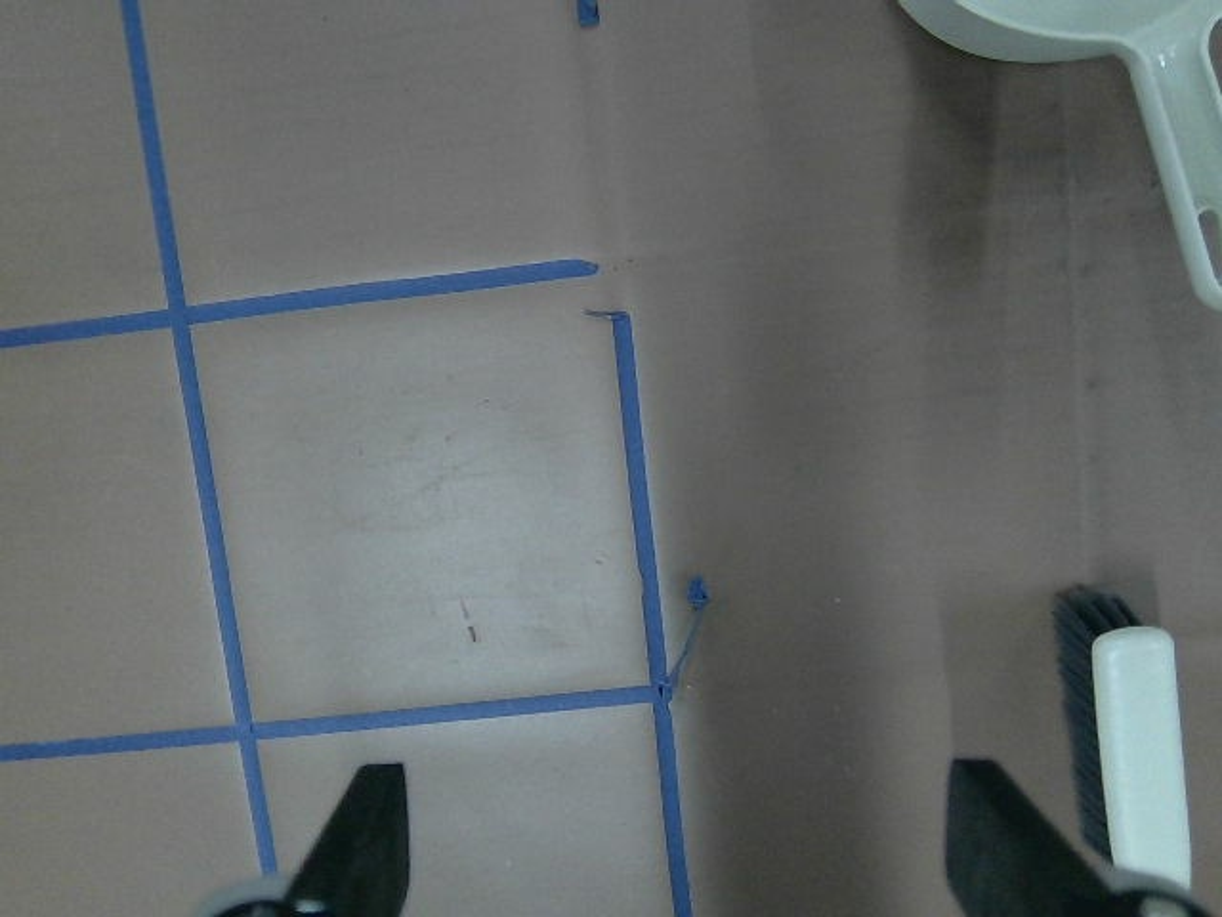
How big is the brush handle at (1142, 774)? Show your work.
Real size ≈ 12.7 cm
Opposite edges: (1130, 627), (1151, 874)
Size in pixels = √((1151 - 1130)² + (874 - 627)²) = 248 px
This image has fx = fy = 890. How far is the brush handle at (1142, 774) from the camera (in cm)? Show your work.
Depth = focal length · real size / size in pixels = 890 · 12.7 / 248 = 45.6 cm
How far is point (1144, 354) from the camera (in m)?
0.469
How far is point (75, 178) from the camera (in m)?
0.482
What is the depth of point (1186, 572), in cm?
48.1
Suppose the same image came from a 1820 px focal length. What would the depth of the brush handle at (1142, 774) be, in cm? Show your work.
Depth = focal length · real size / size in pixels = 1820 · 12.7 / 248 = 93.2 cm
